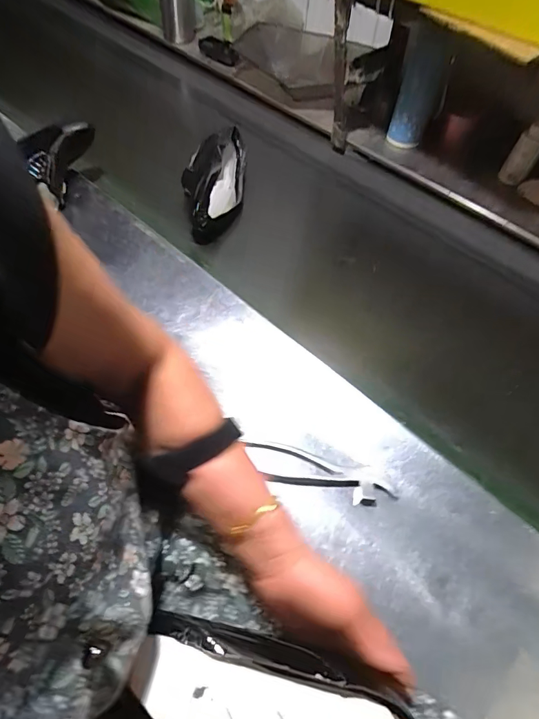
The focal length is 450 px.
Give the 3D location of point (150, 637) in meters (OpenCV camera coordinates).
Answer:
(-0.095, 0.220, 0.336)

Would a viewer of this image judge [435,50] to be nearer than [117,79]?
Yes

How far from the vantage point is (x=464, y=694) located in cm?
41.6

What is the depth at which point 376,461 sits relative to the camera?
0.55m

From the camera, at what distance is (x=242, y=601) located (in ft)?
1.33

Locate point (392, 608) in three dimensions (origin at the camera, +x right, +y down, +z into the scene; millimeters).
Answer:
(129, 265, 462)

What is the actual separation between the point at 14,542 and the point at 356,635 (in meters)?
0.26

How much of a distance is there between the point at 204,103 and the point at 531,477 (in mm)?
1040

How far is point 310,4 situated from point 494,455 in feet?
3.45

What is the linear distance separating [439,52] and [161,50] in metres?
0.69

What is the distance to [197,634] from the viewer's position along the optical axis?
0.33 metres

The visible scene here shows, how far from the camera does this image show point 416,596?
1.548 feet

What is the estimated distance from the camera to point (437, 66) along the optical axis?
0.94 m

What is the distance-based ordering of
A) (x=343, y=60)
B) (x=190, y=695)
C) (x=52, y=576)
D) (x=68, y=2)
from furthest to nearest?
(x=68, y=2)
(x=343, y=60)
(x=190, y=695)
(x=52, y=576)

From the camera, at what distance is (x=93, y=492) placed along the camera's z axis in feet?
0.88

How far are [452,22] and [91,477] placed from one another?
79.0cm

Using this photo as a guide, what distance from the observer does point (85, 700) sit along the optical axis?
0.826ft

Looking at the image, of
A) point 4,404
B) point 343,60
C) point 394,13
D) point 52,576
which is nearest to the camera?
point 4,404

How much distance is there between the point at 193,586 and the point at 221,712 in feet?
0.35

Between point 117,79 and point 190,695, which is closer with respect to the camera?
point 190,695

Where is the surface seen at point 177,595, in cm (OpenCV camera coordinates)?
(-8.8, 22.5, 40.7)

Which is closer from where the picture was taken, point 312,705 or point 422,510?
point 312,705

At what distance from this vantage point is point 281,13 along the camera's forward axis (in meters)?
1.00
